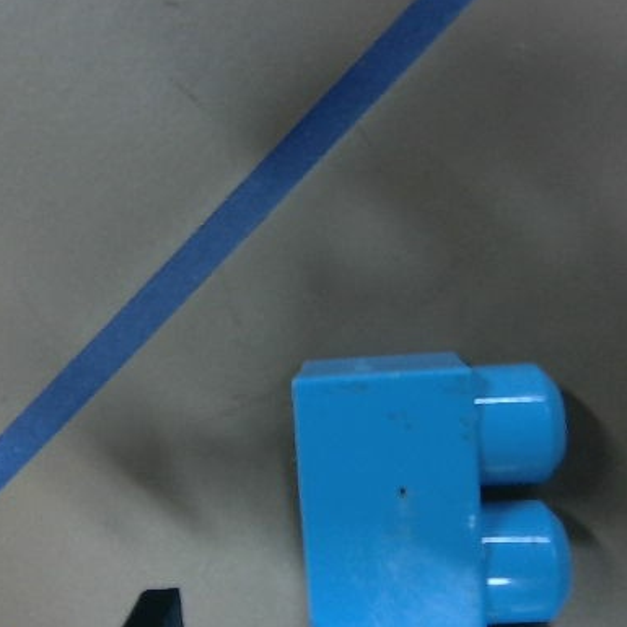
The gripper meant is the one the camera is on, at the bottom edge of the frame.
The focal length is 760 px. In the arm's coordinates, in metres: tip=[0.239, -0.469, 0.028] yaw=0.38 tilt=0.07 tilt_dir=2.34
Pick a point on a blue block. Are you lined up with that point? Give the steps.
Blue block: at (417, 565)
Where the gripper would land: (417, 602)
Offset right in the picture ~ 0.000 m
Offset up in the picture ~ 0.008 m
Picture right, in the arm's axes = (cos(yaw), sin(yaw)) = (cos(0.38), sin(0.38)) = (0.929, 0.371)
Picture up, in the arm's axes = (-sin(yaw), cos(yaw)) = (-0.371, 0.929)
Move = offset right * picture right + offset up * picture up = 0.000 * (0.929, 0.371) + 0.008 * (-0.371, 0.929) = (-0.003, 0.007) m
Target = tip + move = (0.239, -0.469) + (-0.003, 0.007) = (0.236, -0.462) m
Length of the move = sqrt((-0.003)**2 + 0.007**2) = 0.008 m
Lined up (within 0.02 m)? 0.008 < 0.02, so yes
